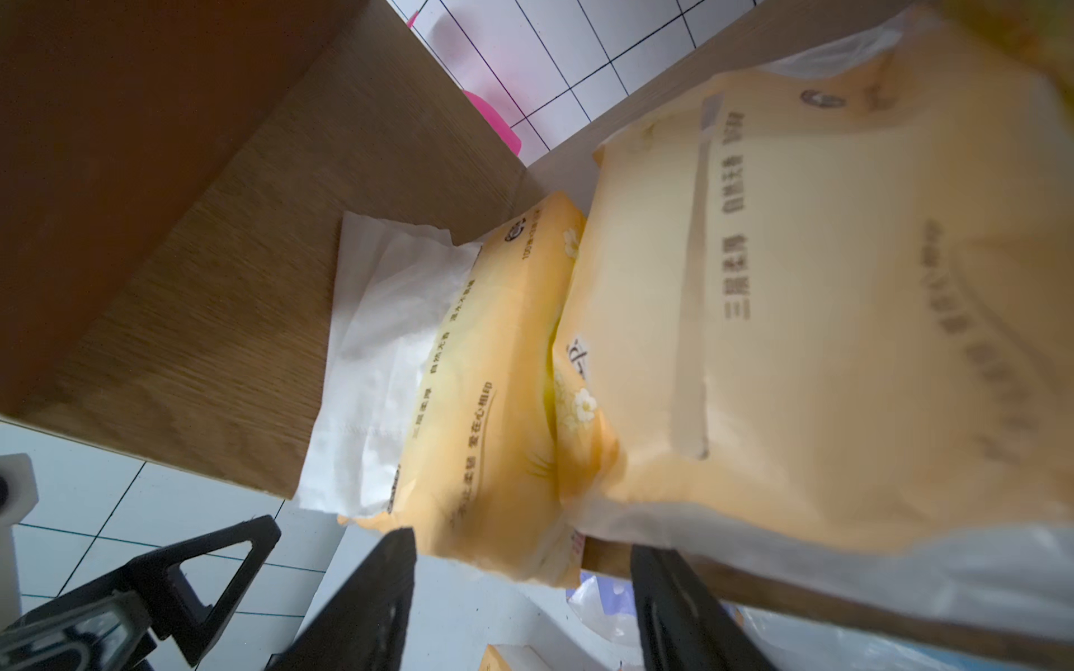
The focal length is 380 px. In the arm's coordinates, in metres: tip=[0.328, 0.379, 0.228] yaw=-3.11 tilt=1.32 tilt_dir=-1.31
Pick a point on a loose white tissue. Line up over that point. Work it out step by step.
Loose white tissue: at (384, 325)
Spot straight below the gripper: (528, 550)
Gap right in the picture ≈ -0.048 m
Gap up in the picture ≈ 0.081 m
Picture right, in the arm's axes = (cos(yaw), sin(yaw)) = (cos(-3.11), sin(-3.11)) = (-1.000, -0.032)
Picture up, in the arm's axes = (-sin(yaw), cos(yaw)) = (0.032, -1.000)
Move = gap right × picture right + gap up × picture up = -0.048 × (-1.000, -0.032) + 0.081 × (0.032, -1.000) = (0.051, -0.079) m
New position = tip + move = (0.328, 0.379) + (0.051, -0.079) = (0.379, 0.300) m
Distance to move = √(0.051² + (-0.079)²) = 0.094 m
Lined up already (within 0.02 m)? 0.094 ≥ 0.02, so no
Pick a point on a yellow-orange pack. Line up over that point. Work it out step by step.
Yellow-orange pack: at (493, 377)
Spot straight below the gripper: (528, 550)
Gap right in the picture ≈ 0.002 m
Gap up in the picture ≈ 0.039 m
Picture right, in the arm's axes = (cos(yaw), sin(yaw)) = (cos(-3.11), sin(-3.11)) = (-1.000, -0.032)
Picture up, in the arm's axes = (-sin(yaw), cos(yaw)) = (0.032, -1.000)
Move = gap right × picture right + gap up × picture up = 0.002 × (-1.000, -0.032) + 0.039 × (0.032, -1.000) = (-0.001, -0.039) m
New position = tip + move = (0.328, 0.379) + (-0.001, -0.039) = (0.327, 0.340) m
Distance to move = √((-0.001)² + (-0.039)²) = 0.039 m
Lined up already (within 0.02 m)? 0.039 ≥ 0.02, so no
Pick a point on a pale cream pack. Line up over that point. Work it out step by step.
Pale cream pack: at (814, 290)
Spot straight below the gripper: (528, 550)
Gap right in the picture ≈ 0.078 m
Gap up in the picture ≈ 0.018 m
Picture right, in the arm's axes = (cos(yaw), sin(yaw)) = (cos(-3.11), sin(-3.11)) = (-1.000, -0.032)
Picture up, in the arm's axes = (-sin(yaw), cos(yaw)) = (0.032, -1.000)
Move = gap right × picture right + gap up × picture up = 0.078 × (-1.000, -0.032) + 0.018 × (0.032, -1.000) = (-0.077, -0.020) m
New position = tip + move = (0.328, 0.379) + (-0.077, -0.020) = (0.251, 0.359) m
Distance to move = √((-0.077)² + (-0.020)²) = 0.080 m
Lined up already (within 0.02 m)? 0.080 ≥ 0.02, so no
